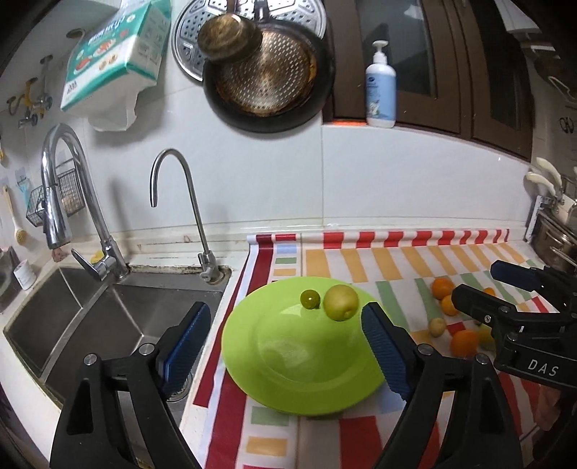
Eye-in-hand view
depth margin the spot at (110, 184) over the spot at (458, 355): 9 inches
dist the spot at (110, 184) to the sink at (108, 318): 13 inches
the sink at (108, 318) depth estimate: 13 inches
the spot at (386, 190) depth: 16 inches
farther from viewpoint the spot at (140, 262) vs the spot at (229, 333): the spot at (140, 262)
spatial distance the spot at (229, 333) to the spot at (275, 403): 4 inches
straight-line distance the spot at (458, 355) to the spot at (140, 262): 26 inches
